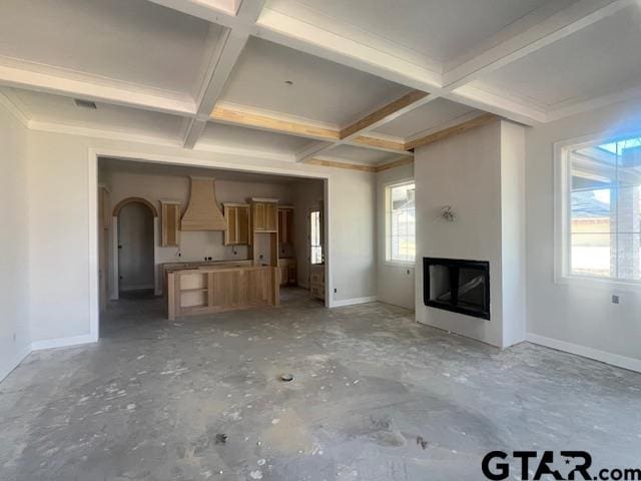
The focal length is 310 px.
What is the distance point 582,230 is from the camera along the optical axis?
12.0ft

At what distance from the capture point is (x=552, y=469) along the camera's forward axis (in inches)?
73.9

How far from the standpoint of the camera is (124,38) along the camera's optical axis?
7.86ft

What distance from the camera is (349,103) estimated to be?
11.8 feet

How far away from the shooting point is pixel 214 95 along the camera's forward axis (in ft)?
9.99

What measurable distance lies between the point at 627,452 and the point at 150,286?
9.92m

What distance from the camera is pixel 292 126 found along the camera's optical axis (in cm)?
412

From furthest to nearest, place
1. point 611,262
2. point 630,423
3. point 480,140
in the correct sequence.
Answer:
point 480,140
point 611,262
point 630,423

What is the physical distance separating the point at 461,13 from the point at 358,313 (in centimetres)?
456

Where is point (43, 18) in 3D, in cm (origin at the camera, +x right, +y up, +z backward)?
(-192, 154, -216)

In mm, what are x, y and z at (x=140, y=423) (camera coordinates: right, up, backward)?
(-1357, -1380, -2355)

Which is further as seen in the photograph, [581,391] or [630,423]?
[581,391]

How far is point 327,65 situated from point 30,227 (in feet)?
13.5

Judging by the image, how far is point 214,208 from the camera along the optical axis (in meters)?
7.96

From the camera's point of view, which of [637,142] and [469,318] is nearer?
[637,142]

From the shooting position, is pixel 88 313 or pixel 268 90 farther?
pixel 88 313

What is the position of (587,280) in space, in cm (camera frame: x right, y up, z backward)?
(305, -45, -356)

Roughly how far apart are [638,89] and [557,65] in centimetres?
107

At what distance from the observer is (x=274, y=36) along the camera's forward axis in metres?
2.15

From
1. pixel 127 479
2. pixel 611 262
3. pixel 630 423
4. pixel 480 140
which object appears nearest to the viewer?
pixel 127 479

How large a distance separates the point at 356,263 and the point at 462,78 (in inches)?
165

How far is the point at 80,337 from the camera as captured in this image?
4.17 meters

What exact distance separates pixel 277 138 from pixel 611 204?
4.29m
